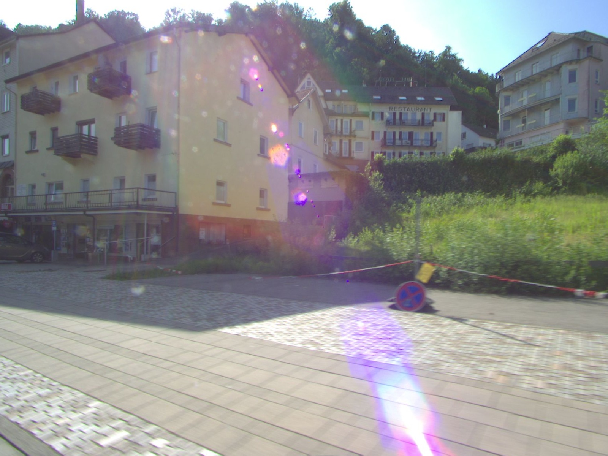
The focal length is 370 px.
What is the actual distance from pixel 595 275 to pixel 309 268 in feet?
28.7

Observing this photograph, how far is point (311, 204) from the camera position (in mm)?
40080

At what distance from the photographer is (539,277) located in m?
9.45

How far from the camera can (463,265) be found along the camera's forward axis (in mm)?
10124

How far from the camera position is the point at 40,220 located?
26767 mm

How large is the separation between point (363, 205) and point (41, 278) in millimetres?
21476

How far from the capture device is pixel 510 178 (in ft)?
113

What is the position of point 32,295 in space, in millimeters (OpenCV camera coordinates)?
(-6574, 1573, 9424)

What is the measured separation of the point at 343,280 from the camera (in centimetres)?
1249

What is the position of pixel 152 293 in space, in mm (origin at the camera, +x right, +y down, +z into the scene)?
(-3659, 1538, 9257)

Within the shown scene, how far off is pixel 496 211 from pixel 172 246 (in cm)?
2162

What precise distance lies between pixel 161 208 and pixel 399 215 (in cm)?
1883

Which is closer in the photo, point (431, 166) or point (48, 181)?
point (48, 181)

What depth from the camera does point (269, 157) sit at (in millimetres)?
28091

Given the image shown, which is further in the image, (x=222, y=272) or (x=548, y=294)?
(x=222, y=272)

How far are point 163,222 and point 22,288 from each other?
1093 cm

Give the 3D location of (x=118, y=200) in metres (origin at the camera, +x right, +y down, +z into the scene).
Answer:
(-9.50, -1.34, 19.77)

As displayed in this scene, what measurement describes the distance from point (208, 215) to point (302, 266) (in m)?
10.6

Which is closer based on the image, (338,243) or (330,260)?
(330,260)

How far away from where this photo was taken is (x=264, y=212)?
27756 millimetres

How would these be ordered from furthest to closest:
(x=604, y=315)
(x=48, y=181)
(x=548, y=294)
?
(x=48, y=181)
(x=548, y=294)
(x=604, y=315)

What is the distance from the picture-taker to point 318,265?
44.6 ft

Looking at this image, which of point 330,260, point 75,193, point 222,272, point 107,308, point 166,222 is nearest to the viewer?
point 107,308
